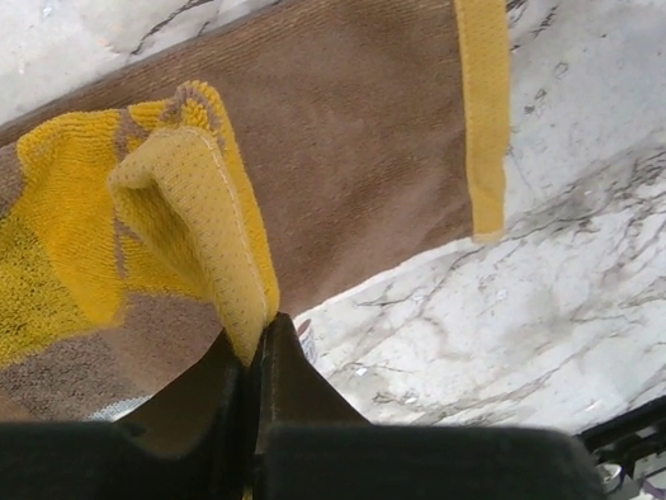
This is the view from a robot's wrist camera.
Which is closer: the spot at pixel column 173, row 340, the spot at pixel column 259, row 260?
the spot at pixel column 259, row 260
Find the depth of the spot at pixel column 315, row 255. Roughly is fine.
225mm
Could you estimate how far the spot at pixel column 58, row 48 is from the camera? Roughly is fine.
164mm
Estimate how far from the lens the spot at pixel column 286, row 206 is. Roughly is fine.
212mm
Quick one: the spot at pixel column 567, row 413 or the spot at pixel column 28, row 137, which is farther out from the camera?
the spot at pixel column 567, row 413
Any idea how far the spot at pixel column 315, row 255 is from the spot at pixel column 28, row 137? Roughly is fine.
114mm
